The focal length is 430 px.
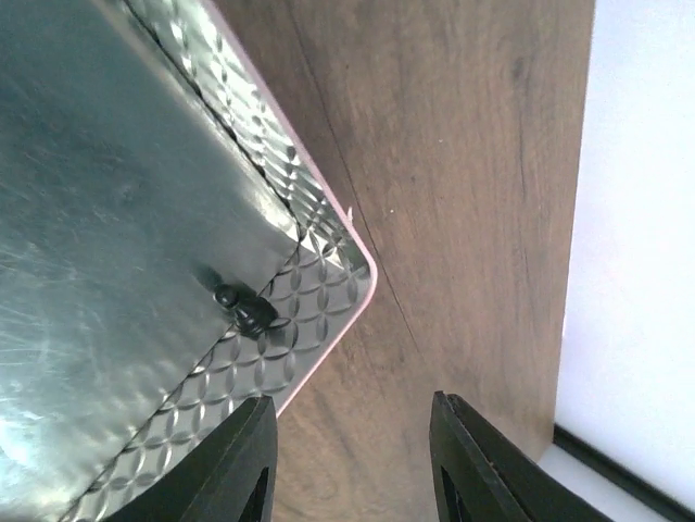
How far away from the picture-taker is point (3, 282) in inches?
4.59

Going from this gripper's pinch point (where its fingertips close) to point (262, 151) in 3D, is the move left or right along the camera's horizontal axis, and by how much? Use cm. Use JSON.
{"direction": "left", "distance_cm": 2.9}

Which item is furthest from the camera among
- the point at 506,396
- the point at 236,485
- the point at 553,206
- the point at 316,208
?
the point at 506,396

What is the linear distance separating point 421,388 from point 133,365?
0.733 ft

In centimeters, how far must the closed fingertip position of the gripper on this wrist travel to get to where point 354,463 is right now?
22.8

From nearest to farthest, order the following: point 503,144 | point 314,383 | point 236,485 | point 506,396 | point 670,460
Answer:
point 236,485
point 314,383
point 503,144
point 506,396
point 670,460

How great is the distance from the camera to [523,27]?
235 millimetres

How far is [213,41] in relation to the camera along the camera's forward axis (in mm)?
92

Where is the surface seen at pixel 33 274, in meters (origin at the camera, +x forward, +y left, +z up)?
(0.121, 0.092, -0.003)

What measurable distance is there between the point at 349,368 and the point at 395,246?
76mm

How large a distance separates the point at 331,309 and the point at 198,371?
62 mm

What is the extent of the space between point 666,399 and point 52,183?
2.225 ft

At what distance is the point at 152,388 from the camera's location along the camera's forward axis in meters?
0.163

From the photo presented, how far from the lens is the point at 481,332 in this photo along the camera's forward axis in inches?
14.20

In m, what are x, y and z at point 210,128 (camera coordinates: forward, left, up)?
(0.139, 0.046, 0.044)

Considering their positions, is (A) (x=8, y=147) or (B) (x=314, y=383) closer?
(A) (x=8, y=147)

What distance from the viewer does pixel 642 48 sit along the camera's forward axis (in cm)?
30.4

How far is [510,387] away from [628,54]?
0.338 metres

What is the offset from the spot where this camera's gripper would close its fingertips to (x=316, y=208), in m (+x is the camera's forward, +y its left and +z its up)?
(0.048, 0.012, 0.054)

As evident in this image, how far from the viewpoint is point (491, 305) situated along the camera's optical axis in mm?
351

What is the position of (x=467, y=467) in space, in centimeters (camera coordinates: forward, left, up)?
(6.9, -1.9, -3.3)

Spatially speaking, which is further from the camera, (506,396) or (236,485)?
(506,396)

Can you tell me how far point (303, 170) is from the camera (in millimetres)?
120

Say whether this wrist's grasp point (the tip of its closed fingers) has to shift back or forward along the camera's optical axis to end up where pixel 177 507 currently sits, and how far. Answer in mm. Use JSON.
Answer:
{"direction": "back", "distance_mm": 43}

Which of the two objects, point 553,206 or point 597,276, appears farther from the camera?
point 597,276

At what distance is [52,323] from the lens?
0.129 meters

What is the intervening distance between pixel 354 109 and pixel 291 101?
32mm
